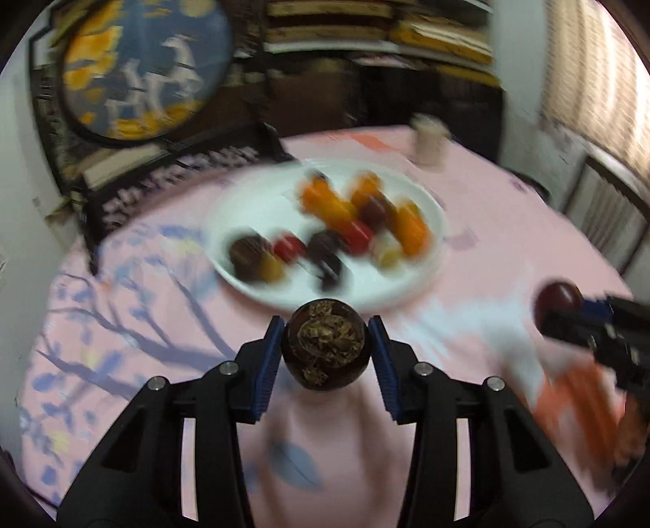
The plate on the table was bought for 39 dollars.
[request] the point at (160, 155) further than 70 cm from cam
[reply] No.
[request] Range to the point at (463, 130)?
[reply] 148.3 cm.
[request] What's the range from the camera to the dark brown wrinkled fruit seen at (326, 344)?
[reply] 9.7 cm.
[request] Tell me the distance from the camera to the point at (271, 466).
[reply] 11.5 cm.
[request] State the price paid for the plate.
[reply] The plate cost 39 dollars.
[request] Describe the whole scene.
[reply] A black two-fingered gripper holds a dark brown, round, textured object above a table with a pink patterned cloth. Behind it is a pale plate of orange, red and dark fruit-like items, with a round decorative panel showing pale animals at the upper left. Another dark gripper holding a dark round object reaches in from the right.
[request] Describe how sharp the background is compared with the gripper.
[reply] Background blurry, gripper sharper.
